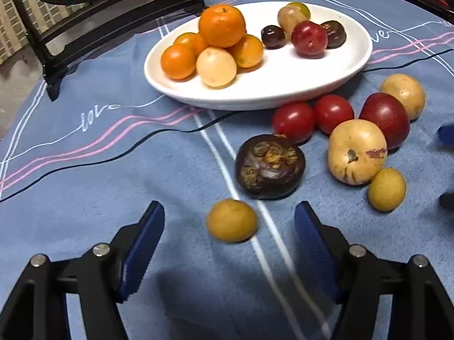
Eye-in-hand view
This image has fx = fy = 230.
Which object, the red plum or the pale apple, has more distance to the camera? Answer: the red plum
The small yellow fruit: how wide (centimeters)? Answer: around 3.0 cm
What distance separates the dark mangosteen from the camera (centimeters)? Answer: around 13.8 cm
